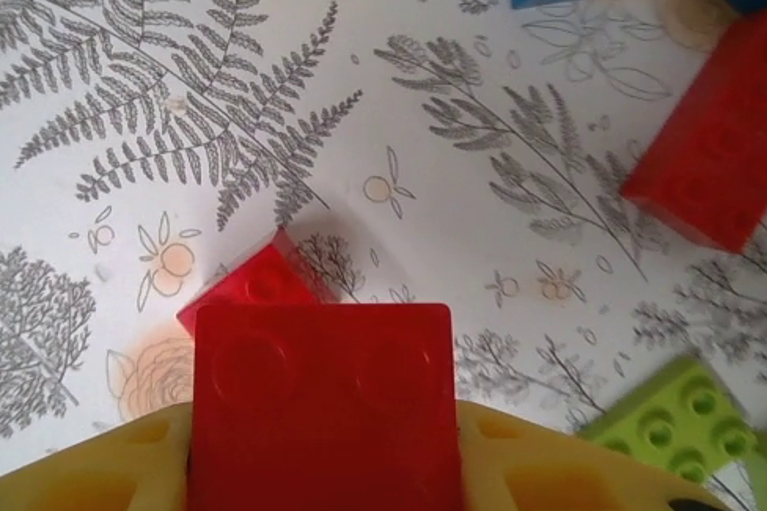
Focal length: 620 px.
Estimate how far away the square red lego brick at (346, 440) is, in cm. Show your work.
Actual size ≈ 3.3 cm
Edge pixels: (192, 440), (456, 440)
Size in pixels = 456 - 192 = 264 px
Depth = focal length · actual size / size in pixels = 620 · 3.3 / 264 = 7.8 cm
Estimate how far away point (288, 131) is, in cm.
19.2
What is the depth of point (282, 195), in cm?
19.3
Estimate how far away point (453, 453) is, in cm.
7.4
